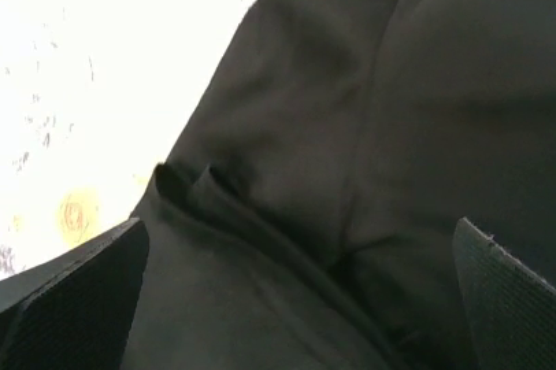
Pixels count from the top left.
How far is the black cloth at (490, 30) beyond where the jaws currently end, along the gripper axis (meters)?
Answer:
0.072 m more.
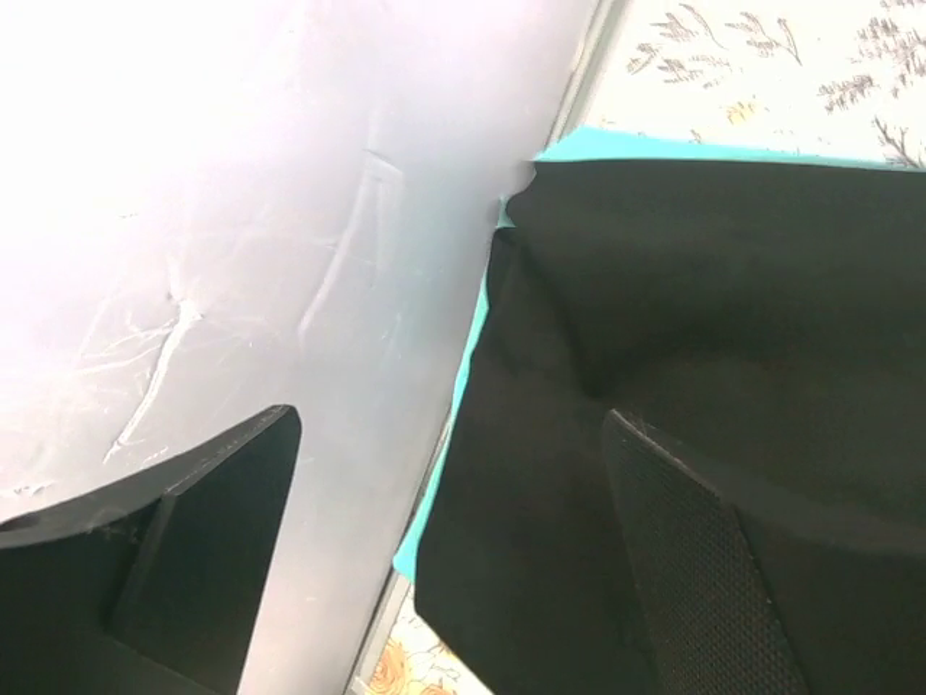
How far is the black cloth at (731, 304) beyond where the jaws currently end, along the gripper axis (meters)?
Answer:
0.059 m more.
